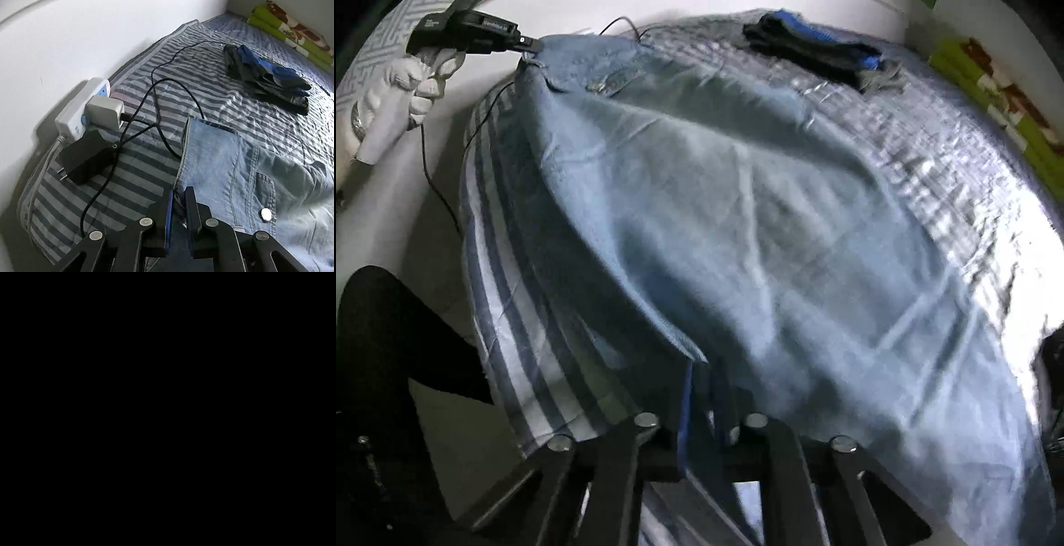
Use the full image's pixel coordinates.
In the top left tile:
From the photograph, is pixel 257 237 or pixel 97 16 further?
pixel 97 16

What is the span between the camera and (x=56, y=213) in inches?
6.39

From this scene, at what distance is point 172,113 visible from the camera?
282 millimetres

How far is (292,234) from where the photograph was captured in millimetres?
159

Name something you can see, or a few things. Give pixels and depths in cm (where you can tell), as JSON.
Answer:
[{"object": "denim garment", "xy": [270, 178], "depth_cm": 20.8}, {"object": "black cable", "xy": [157, 106]}]

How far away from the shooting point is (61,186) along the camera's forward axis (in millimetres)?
184

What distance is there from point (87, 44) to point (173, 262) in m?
0.336

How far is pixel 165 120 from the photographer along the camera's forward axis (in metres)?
0.273

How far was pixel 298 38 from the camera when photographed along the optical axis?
828 mm

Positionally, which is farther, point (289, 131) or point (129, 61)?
point (129, 61)

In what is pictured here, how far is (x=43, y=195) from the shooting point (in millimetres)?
171

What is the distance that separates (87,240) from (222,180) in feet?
0.507

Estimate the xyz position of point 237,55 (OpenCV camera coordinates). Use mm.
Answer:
(178, -212, 364)

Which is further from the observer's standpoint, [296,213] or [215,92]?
[215,92]

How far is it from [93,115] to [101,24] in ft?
0.527

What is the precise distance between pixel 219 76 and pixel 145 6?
0.248 m

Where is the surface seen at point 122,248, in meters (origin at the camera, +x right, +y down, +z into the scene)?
(-0.020, 0.048, 0.058)

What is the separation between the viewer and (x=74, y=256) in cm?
4.9
